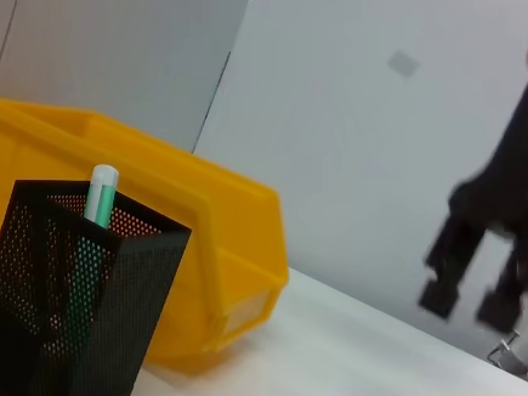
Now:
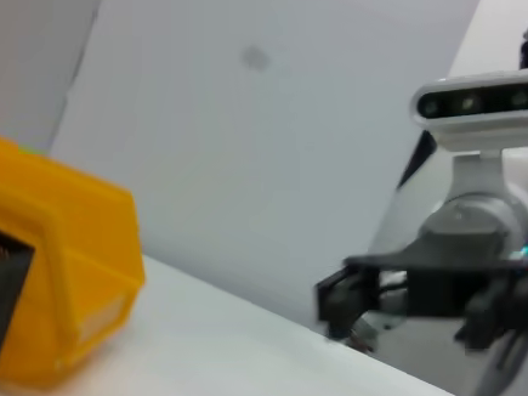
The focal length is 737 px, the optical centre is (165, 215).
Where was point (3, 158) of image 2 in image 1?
[155, 156]
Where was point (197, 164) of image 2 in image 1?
[339, 173]
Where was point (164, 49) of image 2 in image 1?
[310, 58]
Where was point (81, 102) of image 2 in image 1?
[225, 111]
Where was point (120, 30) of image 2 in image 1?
[266, 41]
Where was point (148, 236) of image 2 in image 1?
[287, 244]
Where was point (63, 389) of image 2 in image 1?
[208, 376]
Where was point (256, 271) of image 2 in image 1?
[399, 285]
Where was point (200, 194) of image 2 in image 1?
[342, 204]
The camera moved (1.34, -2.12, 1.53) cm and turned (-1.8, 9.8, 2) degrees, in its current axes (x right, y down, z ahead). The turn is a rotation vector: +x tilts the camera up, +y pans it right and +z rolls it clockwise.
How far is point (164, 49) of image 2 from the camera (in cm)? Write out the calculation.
Same point in image 1: (310, 58)
Lens distortion: small
Without the rotation = (310, 58) rotated by (1.8, -9.8, -2) degrees = (177, 34)
Parallax in y = 34 - 49 = -15 px
Pixels from centre = 34 - 215 = -181 px
Depth = (focal length × move down - pixels from centre × move ahead) / parallax = (737 × (-2.12) - (-181) × 1.53) / (-15) = (-1562.44 - (-276.93)) / (-15) = -1285.51 / (-15) = 85.7 cm
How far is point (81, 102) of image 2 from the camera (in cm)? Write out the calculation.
Same point in image 1: (225, 111)
Lens distortion: small
Without the rotation = (225, 111) rotated by (1.8, -9.8, -2) degrees = (95, 87)
Parallax in y = 87 - 102 = -15 px
Pixels from centre = 87 - 215 = -128 px
Depth = (focal length × move down - pixels from centre × move ahead) / parallax = (737 × (-2.12) - (-128) × 1.53) / (-15) = (-1562.44 - (-195.84)) / (-15) = -1366.6 / (-15) = 91.1 cm
